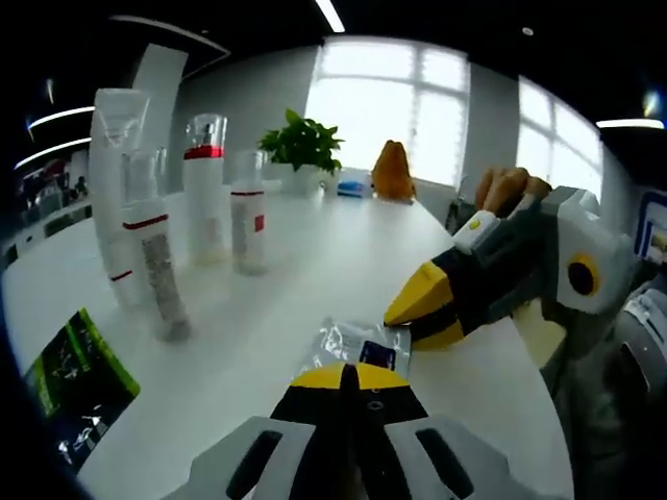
Q: Depth to the white table seen at <314, 261>, please.
A: 263 mm
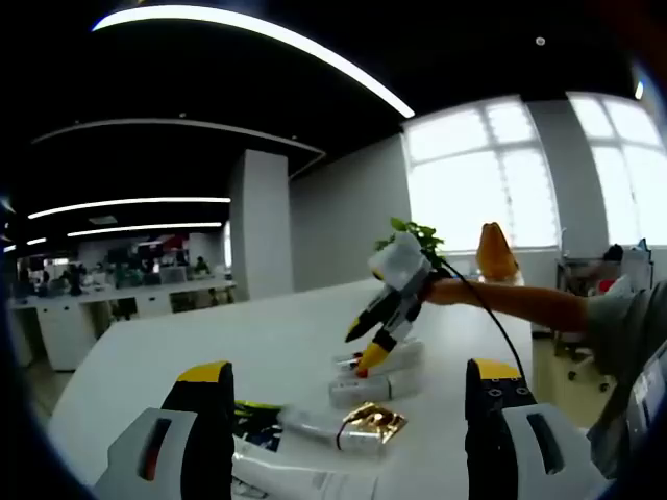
Q: Depth to the small bottle seen at <360, 389>, please.
A: 259 mm
